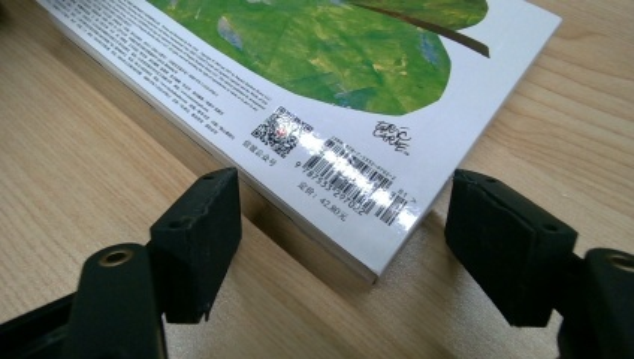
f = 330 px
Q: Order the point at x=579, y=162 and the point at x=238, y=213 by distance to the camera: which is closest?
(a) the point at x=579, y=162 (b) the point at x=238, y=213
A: b
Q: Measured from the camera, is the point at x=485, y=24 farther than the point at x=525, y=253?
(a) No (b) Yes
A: b
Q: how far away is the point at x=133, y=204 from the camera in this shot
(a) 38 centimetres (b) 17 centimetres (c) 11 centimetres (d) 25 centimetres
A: c
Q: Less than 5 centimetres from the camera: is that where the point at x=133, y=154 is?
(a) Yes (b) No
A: b
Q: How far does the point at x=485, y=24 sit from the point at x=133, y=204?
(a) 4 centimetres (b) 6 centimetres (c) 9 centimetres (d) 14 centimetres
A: d
